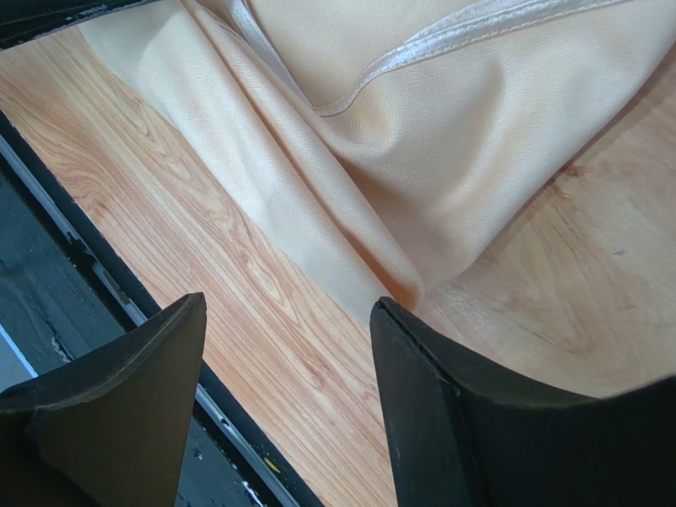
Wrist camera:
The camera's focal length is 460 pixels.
- camera to the spot at (236, 150) distance pls
Reply in plain English.
- 0.173 m.
- Estimate how far the spot at (521, 78) lies from the spot at (82, 213) in the physical scene. Reply in plain English.
- Approximately 0.265 m.
- What depth does the camera see the spot at (563, 58) at? Reply in plain English.
- Maybe 0.154 m.
- What is the distance between the camera and the spot at (508, 144)? Reply in plain English.
- Looks like 0.167 m.
- Camera distance of the spot at (82, 213)? Reply in plain English.
- I'd say 0.285 m.
- Does the gap between the lens and the spot at (645, 27) exceed 0.066 m?
- Yes
- Need depth of the spot at (521, 78) from the camera. Reply in plain English.
- It's roughly 0.162 m from the lens.
